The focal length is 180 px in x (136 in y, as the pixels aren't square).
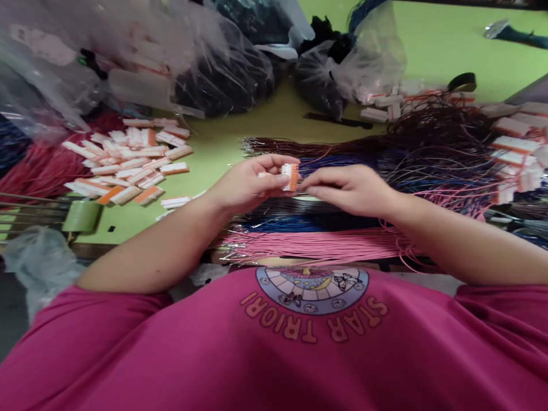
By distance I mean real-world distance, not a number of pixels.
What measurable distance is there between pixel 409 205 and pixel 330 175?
9.6 centimetres

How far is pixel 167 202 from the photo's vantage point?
324 mm

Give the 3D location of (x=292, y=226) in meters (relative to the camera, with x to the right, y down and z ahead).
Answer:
(0.033, 0.047, 0.305)

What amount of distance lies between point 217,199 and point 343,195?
148 mm

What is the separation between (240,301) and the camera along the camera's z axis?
7.31 inches

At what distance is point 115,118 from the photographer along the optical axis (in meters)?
0.38

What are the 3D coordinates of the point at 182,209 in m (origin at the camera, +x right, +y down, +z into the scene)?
(-0.112, 0.007, 0.234)

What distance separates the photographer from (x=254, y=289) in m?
0.20

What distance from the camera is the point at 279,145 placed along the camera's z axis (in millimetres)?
344

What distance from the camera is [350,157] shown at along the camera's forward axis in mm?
331

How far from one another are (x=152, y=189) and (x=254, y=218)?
0.19 meters

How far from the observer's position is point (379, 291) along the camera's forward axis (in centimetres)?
17.3

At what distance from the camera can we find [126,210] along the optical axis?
34.4 centimetres

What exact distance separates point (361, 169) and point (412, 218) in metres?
0.09

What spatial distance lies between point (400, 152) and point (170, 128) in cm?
42.6

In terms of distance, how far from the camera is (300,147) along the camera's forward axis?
340 millimetres

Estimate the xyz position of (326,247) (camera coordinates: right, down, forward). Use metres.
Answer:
(0.087, 0.093, 0.288)
